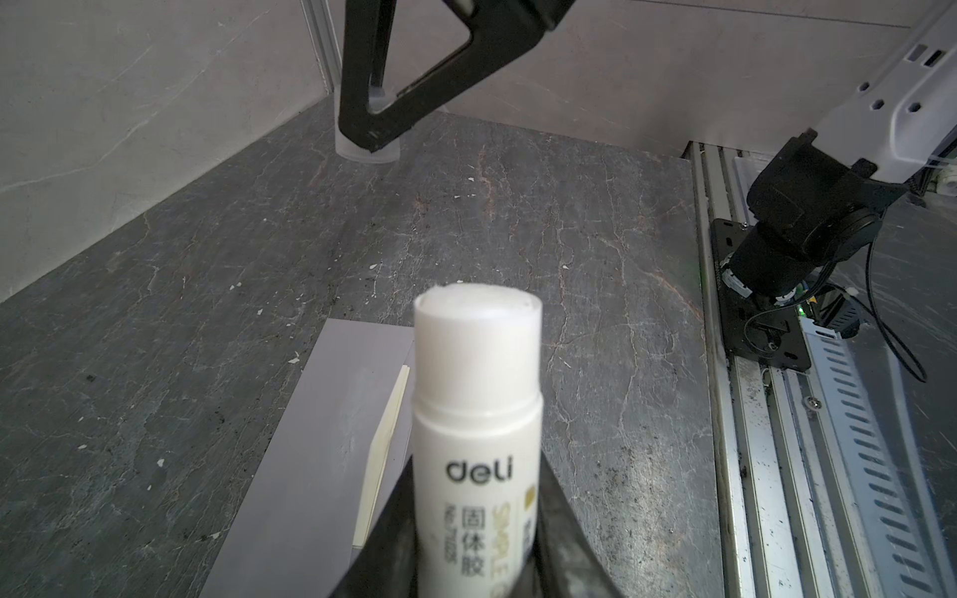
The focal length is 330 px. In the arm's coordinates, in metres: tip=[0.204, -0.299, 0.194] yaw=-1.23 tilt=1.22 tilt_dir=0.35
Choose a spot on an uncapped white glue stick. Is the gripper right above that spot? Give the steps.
Uncapped white glue stick: pixel (477, 394)
Where the gripper would land: (475, 476)
Error right in the image ≈ 0.002 m
Error up in the image ≈ -0.004 m
Image right, in the arm's axes = (cos(yaw), sin(yaw)) = (cos(-1.23), sin(-1.23)) = (0.334, -0.942)
Image up, in the arm's axes = (-sin(yaw), cos(yaw)) = (0.942, 0.334)
Move = error right × image right + error up × image up = 0.002 × (0.334, -0.942) + (-0.004) × (0.942, 0.334) = (-0.003, -0.003) m
Target = tip + move = (0.204, -0.299) + (-0.003, -0.003) = (0.201, -0.302) m
Distance to move = √((-0.003)² + (-0.003)²) = 0.004 m
Lined up (within 0.02 m)? 0.004 < 0.02, so yes
